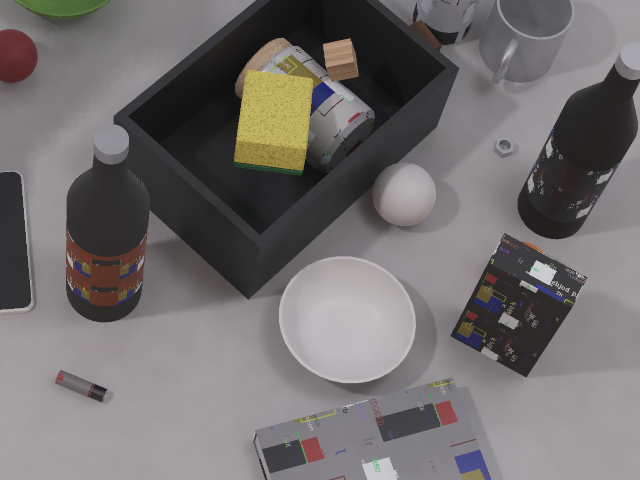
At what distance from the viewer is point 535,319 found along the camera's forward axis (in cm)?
160.2

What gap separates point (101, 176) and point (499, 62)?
0.53 m

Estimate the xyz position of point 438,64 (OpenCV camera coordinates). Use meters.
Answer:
(0.123, -0.182, 1.726)

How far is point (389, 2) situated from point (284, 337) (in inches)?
17.97

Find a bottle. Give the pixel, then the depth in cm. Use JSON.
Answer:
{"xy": [582, 151], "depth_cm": 162.6}

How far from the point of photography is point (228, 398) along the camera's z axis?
5.421 feet

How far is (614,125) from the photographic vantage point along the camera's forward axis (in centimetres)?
159.9

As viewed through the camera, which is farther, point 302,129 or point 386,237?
point 386,237

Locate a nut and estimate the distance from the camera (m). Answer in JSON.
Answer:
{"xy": [506, 143], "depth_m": 1.825}

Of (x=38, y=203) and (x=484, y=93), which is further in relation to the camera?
(x=484, y=93)

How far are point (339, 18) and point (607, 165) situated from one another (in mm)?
349

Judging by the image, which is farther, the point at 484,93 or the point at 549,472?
the point at 484,93

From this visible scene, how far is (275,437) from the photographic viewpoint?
1.61 metres

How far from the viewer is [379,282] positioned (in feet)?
5.59

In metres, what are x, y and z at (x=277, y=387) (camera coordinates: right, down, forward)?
(-0.042, 0.147, 1.665)

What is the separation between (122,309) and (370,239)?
10.90 inches

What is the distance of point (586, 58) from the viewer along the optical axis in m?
1.90

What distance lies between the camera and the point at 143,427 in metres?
1.63

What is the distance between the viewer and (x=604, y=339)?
173.9cm
